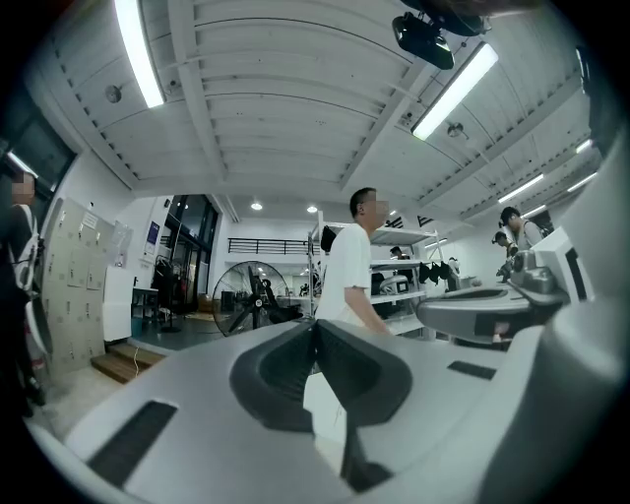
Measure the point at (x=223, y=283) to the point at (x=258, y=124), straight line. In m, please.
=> Roughly 1.71 meters.
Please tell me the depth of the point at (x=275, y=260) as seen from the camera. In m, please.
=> Roughly 7.16 meters.
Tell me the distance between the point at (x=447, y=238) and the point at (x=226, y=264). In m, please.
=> Roughly 9.60 meters.
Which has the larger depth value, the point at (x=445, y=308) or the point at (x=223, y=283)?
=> The point at (x=223, y=283).
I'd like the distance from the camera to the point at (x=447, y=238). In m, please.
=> Roughly 4.56 meters.
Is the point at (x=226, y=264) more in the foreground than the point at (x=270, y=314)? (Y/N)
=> N.
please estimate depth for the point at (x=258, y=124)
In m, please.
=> Roughly 1.33 meters.
